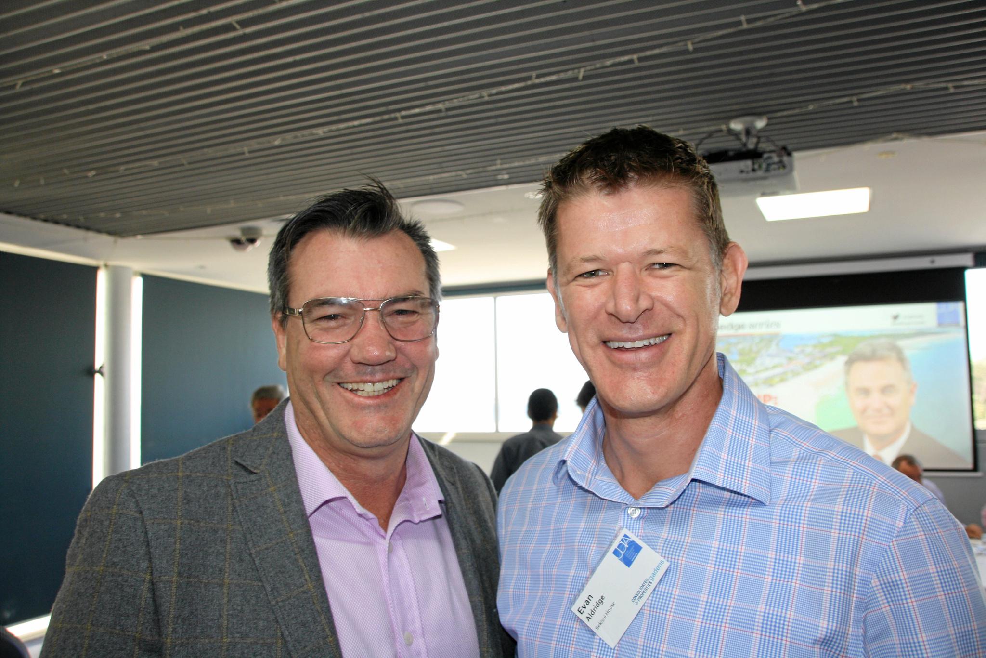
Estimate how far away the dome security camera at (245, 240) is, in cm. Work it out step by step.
Edge pixels: (231, 246), (262, 228)
Actual span ≈ 32.3 cm
Span in pixels = √((262 − 231)² + (246 − 228)²) = 36 px
Focal length ≈ 690 px
Distance from the camera = focal length × actual span ÷ span in pixels = 690 × 32.3 ÷ 36 = 619.1 cm
